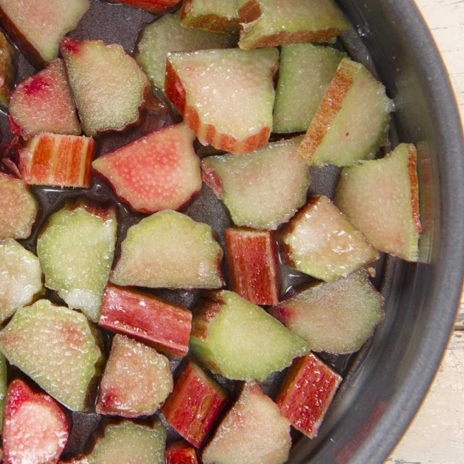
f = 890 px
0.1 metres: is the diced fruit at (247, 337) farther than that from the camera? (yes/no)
Yes
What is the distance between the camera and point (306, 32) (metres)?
0.217 metres
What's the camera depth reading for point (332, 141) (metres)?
0.222 metres
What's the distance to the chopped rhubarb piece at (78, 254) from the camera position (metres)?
0.227 metres
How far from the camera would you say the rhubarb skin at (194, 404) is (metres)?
0.228 metres
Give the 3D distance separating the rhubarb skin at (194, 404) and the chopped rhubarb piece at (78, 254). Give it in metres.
0.048 metres
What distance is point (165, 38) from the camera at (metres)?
0.228 metres
